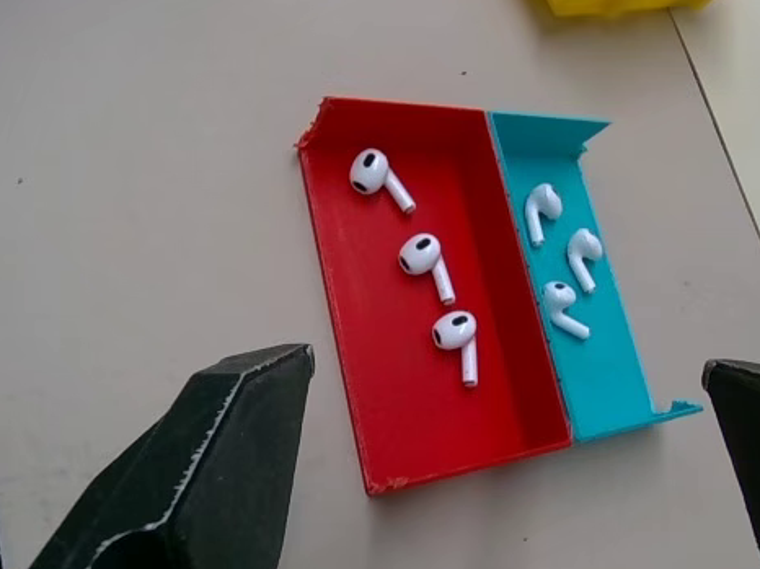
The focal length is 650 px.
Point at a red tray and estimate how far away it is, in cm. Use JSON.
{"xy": [343, 317], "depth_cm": 24.4}
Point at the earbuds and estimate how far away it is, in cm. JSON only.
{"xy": [437, 264], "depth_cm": 26.4}
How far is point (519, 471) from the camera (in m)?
0.26
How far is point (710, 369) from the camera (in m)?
0.11
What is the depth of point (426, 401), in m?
0.25
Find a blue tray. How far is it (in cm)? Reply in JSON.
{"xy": [600, 357], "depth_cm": 29.5}
